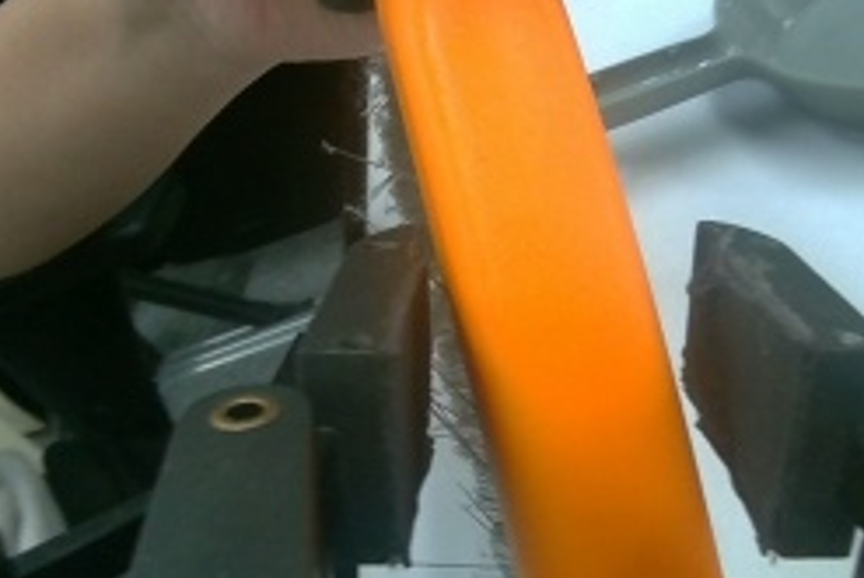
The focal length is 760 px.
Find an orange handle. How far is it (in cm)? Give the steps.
Pixel: (519, 180)
Edge pixels: (460, 317), (640, 273)
Apparent size = sqrt((640 - 460)**2 + (317 - 273)**2) = 185 px
Real size ~ 2.1 cm
Depth = focal length * real size / apparent size = 760 * 2.1 / 185 = 8.6 cm
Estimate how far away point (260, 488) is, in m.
0.062
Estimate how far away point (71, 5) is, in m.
0.226
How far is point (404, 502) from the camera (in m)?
0.077
